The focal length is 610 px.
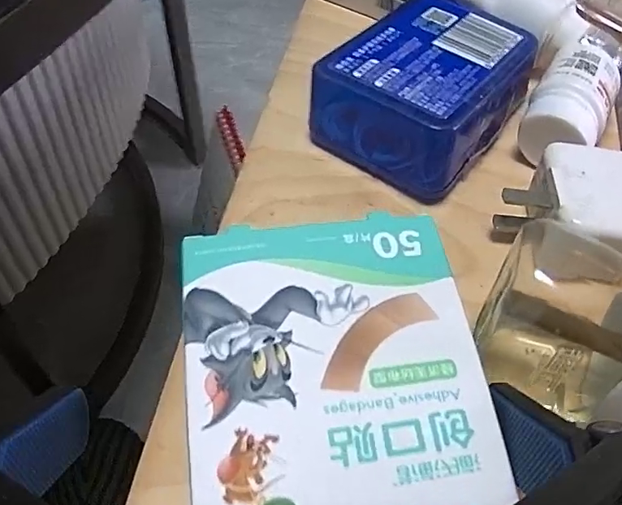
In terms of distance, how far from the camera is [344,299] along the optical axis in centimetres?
15.0

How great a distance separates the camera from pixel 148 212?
666mm

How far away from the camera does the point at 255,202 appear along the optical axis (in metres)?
0.213

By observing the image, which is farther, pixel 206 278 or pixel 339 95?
pixel 339 95

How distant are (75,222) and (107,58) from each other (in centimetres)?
11.4

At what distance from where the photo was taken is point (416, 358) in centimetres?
14.1

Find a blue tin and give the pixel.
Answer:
[421,89]

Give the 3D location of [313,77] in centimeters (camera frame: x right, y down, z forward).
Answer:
(0.1, -6.2, 21.1)

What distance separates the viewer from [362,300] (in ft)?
0.492

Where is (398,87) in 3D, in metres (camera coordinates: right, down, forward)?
(0.030, -0.056, 0.201)

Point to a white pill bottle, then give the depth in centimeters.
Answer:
(571,89), 21.0 centimeters

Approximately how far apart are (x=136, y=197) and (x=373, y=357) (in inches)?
22.48

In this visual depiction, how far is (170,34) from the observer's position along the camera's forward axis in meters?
0.602

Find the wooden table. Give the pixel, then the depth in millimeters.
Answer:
[263,173], 221 millimeters

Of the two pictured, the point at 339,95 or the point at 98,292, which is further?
the point at 98,292

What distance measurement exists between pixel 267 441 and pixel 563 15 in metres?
0.218

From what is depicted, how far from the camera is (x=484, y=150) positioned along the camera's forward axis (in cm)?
22.4

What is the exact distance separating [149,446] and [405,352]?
7.4cm

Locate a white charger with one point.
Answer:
(598,197)

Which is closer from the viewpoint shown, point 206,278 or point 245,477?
point 245,477

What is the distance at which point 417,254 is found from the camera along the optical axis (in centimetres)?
15.9
